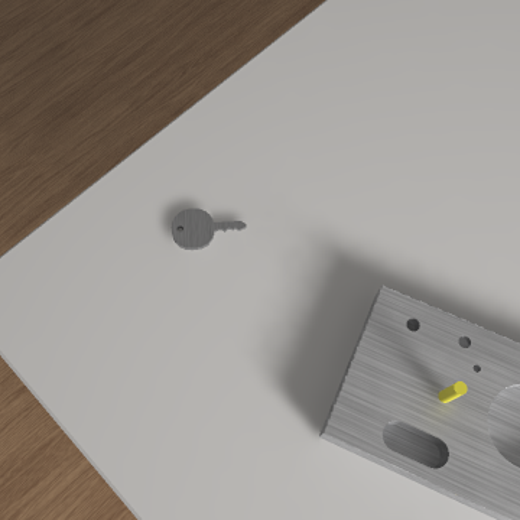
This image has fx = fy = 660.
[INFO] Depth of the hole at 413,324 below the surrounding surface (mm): 10 millimeters
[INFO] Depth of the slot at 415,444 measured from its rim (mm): 15 millimeters
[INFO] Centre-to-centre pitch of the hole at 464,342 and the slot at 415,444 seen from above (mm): 63 millimeters
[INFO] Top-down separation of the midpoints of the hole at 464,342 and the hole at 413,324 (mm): 29 millimeters
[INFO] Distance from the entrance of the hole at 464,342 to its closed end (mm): 5 millimeters
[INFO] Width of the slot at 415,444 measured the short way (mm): 16 millimeters
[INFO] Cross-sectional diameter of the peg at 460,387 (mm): 7 millimeters
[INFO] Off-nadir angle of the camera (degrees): 21°
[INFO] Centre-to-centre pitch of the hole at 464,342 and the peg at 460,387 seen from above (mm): 33 millimeters
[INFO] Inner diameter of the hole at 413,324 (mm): 8 millimeters
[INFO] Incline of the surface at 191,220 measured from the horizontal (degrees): 1°
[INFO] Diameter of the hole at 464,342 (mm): 7 millimeters
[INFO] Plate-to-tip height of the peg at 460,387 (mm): 27 millimeters
